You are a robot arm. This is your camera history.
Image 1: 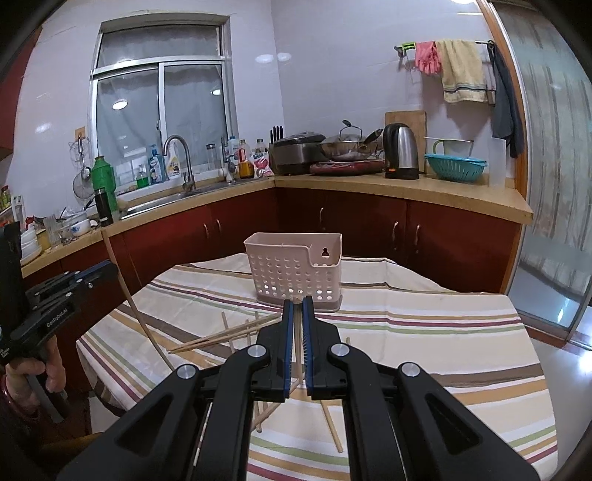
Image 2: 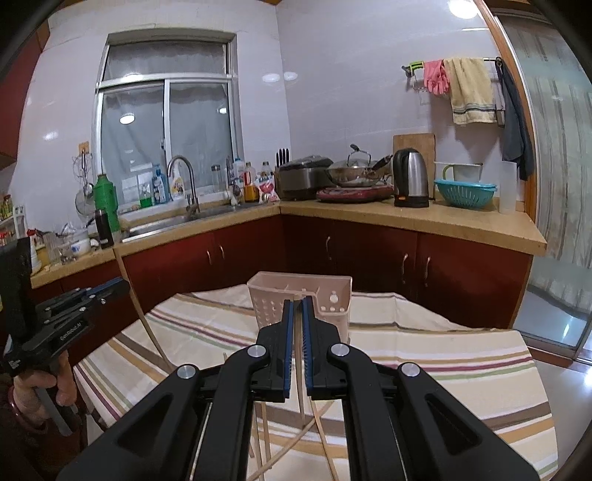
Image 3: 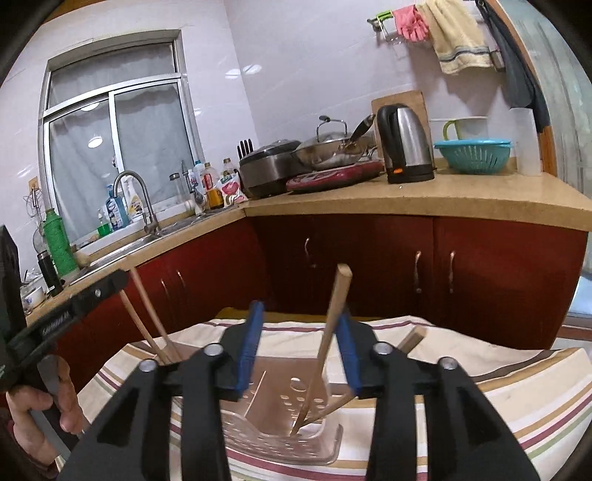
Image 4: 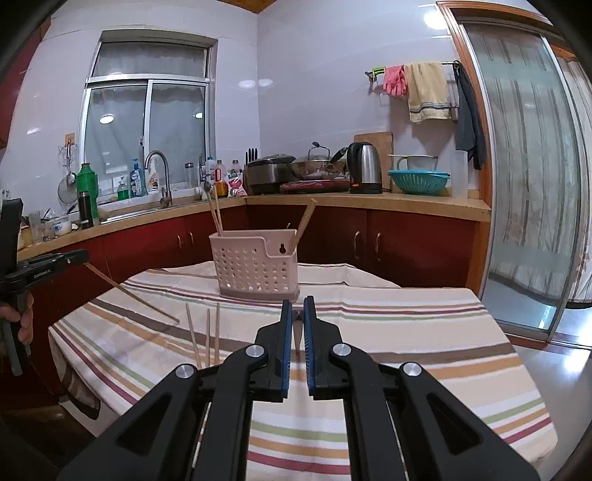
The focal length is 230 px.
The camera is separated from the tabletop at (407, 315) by 15.3 inches.
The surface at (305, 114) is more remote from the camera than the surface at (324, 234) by 22.5 inches.
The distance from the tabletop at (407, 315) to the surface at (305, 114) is 61.8 inches.
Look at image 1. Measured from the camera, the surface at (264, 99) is 61.5 inches away.
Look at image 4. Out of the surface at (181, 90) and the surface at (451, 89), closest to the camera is the surface at (451, 89).
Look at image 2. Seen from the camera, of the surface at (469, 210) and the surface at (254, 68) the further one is the surface at (254, 68).
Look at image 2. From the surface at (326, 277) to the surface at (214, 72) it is 79.1 inches.
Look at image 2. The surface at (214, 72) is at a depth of 55.4 inches.
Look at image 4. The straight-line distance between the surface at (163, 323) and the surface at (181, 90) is 78.1 inches.
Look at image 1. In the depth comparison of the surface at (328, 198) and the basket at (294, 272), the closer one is the basket at (294, 272).
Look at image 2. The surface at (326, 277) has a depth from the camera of 16.4 inches.
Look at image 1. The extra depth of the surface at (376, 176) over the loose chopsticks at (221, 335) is 21.1 inches.
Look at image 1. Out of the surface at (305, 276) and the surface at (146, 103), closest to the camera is the surface at (305, 276).
